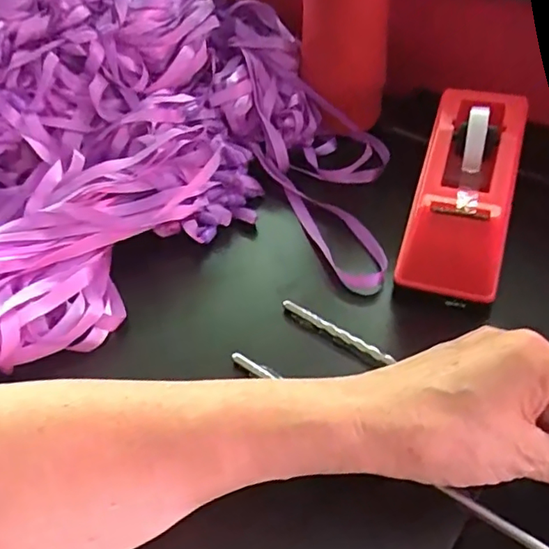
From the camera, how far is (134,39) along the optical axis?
453 mm

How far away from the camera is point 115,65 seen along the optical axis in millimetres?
455

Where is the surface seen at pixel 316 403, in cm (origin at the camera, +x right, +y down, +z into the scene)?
(1.8, 5.5, 23.8)

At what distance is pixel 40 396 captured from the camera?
0.243 meters

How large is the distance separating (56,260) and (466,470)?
27.0cm

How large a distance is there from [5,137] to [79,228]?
116 mm

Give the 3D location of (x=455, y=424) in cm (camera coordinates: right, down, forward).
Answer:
(7.4, 6.1, 22.5)

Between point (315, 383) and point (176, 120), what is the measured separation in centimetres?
26.3

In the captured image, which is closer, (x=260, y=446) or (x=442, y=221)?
(x=260, y=446)

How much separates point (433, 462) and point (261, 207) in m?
0.257

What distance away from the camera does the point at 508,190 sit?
350 mm

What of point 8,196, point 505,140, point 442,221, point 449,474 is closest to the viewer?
point 449,474

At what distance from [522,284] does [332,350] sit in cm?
28.3

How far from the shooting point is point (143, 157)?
40.7 centimetres

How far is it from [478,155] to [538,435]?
0.616ft

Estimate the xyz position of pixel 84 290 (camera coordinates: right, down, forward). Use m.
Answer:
(-0.118, 0.010, 0.345)

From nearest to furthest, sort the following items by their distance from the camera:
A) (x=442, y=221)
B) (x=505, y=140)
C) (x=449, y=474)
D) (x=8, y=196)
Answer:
(x=449, y=474) < (x=442, y=221) < (x=505, y=140) < (x=8, y=196)

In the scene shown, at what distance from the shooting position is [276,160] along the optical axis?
457 mm

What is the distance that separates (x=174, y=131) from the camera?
41.6cm

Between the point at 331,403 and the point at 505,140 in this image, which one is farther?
the point at 505,140

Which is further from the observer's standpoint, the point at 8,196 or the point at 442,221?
the point at 8,196

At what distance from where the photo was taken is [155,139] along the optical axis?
1.366ft

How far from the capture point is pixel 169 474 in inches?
9.04
